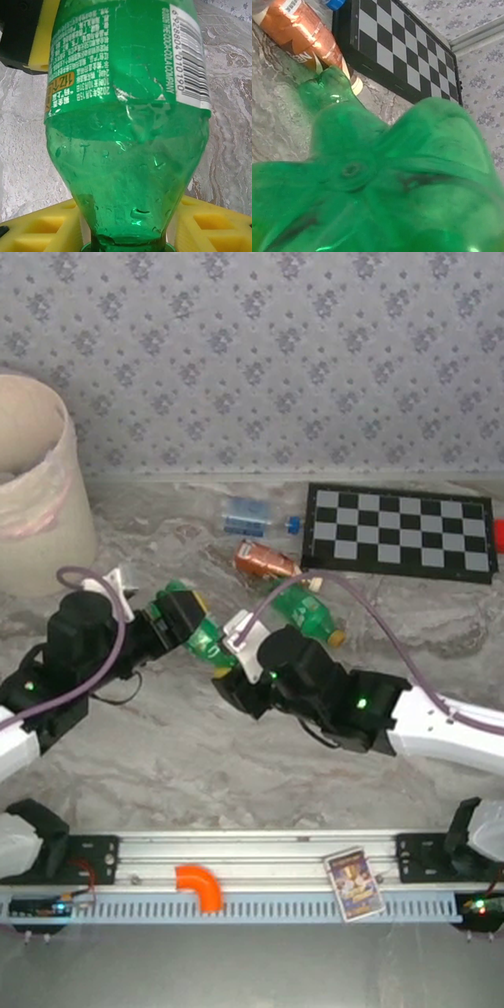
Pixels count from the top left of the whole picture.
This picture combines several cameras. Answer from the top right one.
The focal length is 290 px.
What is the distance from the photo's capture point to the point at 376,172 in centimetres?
8.1

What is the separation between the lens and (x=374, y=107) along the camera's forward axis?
0.48 m

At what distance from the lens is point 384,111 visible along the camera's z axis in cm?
49.9

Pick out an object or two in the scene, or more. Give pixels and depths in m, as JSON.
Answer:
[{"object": "checkerboard", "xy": [400, 47], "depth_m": 0.516}]

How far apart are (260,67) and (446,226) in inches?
12.66

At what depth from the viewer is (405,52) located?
0.53 metres

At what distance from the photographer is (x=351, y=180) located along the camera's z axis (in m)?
0.08

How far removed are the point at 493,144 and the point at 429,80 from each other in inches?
12.44

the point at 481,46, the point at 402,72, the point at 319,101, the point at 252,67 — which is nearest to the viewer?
the point at 252,67

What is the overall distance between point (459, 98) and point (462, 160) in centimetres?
61.4

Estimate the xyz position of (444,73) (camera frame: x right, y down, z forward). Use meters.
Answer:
(0.148, -0.116, 0.641)

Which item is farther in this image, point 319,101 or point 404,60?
point 404,60

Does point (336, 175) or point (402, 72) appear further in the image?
point (402, 72)

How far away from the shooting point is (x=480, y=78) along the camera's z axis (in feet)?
2.73

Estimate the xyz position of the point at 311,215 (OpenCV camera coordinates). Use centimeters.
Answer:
(-1.6, 2.1, 7.1)

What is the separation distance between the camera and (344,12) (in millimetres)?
441

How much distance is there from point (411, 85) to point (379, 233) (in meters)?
0.46

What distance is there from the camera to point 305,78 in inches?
15.17
